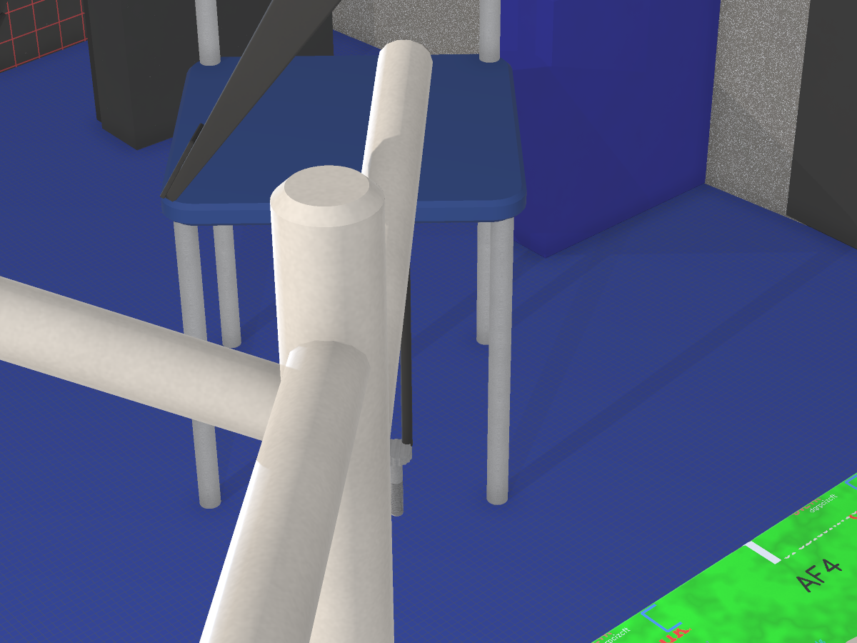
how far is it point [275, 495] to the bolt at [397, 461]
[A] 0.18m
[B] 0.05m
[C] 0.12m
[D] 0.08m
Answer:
[A] 0.18m
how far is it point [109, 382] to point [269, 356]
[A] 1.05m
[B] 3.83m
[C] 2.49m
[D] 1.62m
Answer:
[C] 2.49m
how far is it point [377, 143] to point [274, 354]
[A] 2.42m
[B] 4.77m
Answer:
[A] 2.42m
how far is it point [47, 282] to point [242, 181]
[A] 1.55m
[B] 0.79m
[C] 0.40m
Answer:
[B] 0.79m
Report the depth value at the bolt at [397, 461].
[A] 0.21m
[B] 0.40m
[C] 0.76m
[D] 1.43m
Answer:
[B] 0.40m
